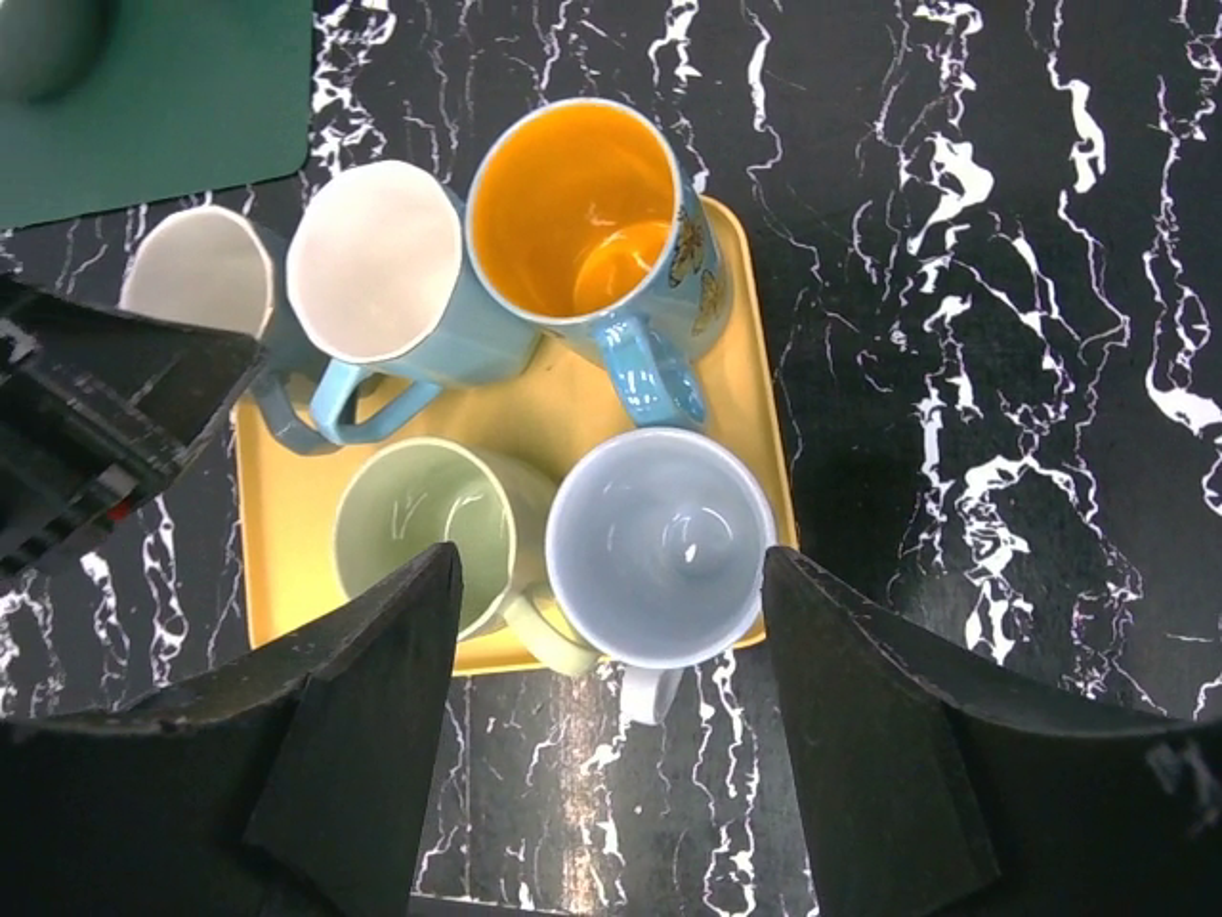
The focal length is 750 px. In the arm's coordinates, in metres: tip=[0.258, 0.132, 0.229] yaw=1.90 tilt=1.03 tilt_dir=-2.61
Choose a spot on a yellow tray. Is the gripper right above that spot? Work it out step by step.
Yellow tray: at (562, 400)
Where the gripper would land: (740, 563)
Offset right in the picture ≈ -0.100 m
Offset up in the picture ≈ 0.085 m
Picture right, in the arm's axes = (cos(yaw), sin(yaw)) = (cos(1.90), sin(1.90)) = (-0.323, 0.946)
Picture up, in the arm's axes = (-sin(yaw), cos(yaw)) = (-0.946, -0.323)
Move = offset right × picture right + offset up × picture up = -0.100 × (-0.323, 0.946) + 0.085 × (-0.946, -0.323) = (-0.048, -0.122) m
Target = tip + move = (0.258, 0.132) + (-0.048, -0.122) = (0.210, 0.010) m
Length of the move = √((-0.048)² + (-0.122)²) = 0.131 m
Lined up (within 0.02 m)? 0.131 ≥ 0.02, so no
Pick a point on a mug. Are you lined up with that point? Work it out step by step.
Mug: at (592, 243)
Where the gripper would land: (740, 563)
Offset right in the picture ≈ -0.074 m
Offset up in the picture ≈ 0.157 m
Picture right, in the arm's axes = (cos(yaw), sin(yaw)) = (cos(1.90), sin(1.90)) = (-0.323, 0.946)
Picture up, in the arm's axes = (-sin(yaw), cos(yaw)) = (-0.946, -0.323)
Move = offset right × picture right + offset up × picture up = -0.074 × (-0.323, 0.946) + 0.157 × (-0.946, -0.323) = (-0.125, -0.121) m
Target = tip + move = (0.258, 0.132) + (-0.125, -0.121) = (0.133, 0.011) m
Length of the move = √((-0.125)² + (-0.121)²) = 0.174 m
Lined up (within 0.02 m)? 0.174 ≥ 0.02, so no
